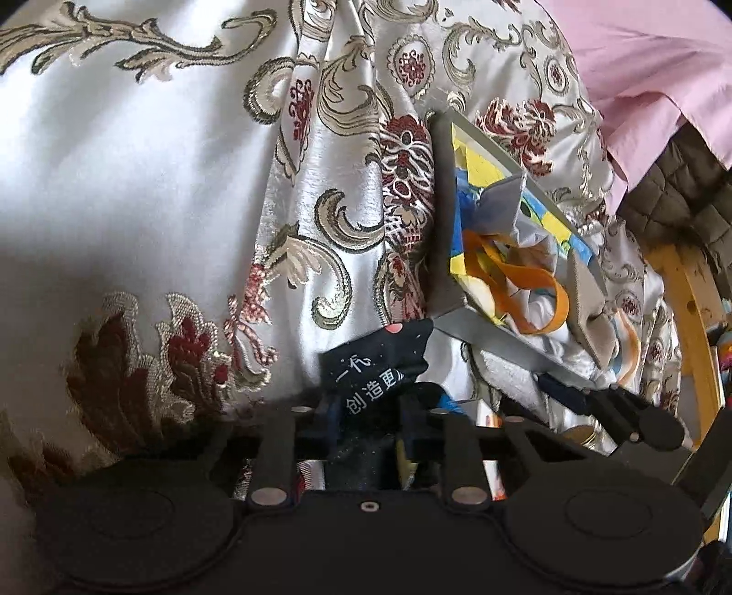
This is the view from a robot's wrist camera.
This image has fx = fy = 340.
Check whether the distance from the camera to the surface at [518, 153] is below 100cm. Yep.
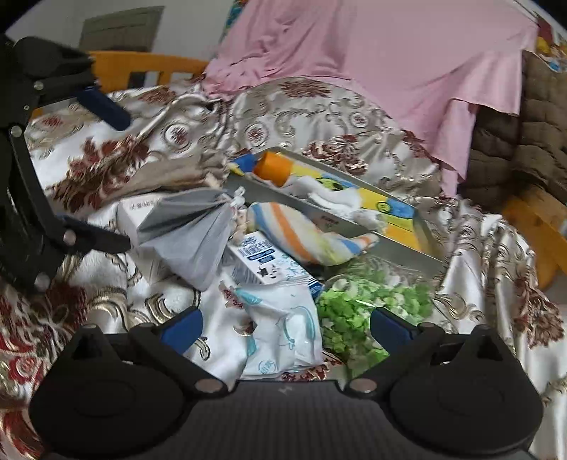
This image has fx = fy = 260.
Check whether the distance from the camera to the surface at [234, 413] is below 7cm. Yep.
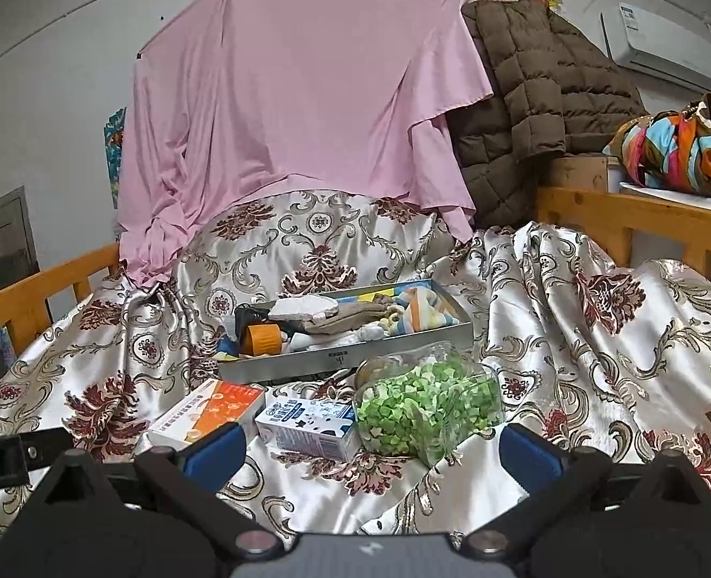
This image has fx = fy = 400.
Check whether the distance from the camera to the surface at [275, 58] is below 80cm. Nope.
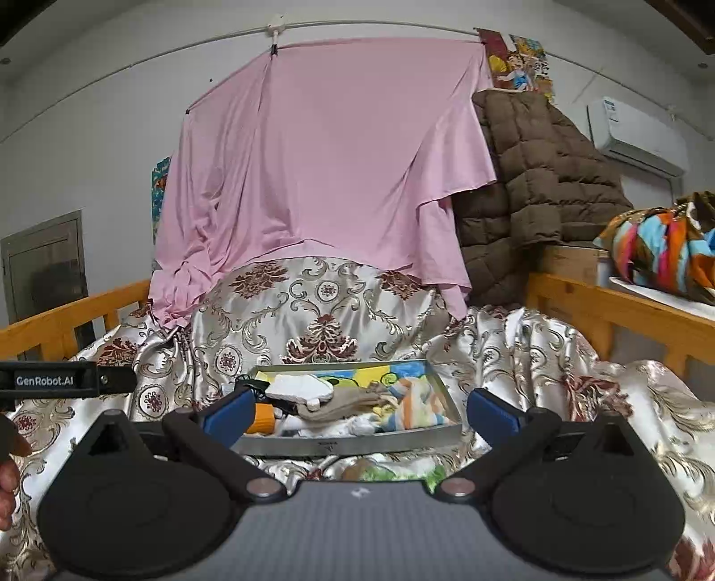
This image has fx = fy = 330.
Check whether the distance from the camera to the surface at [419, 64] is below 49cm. Nope.
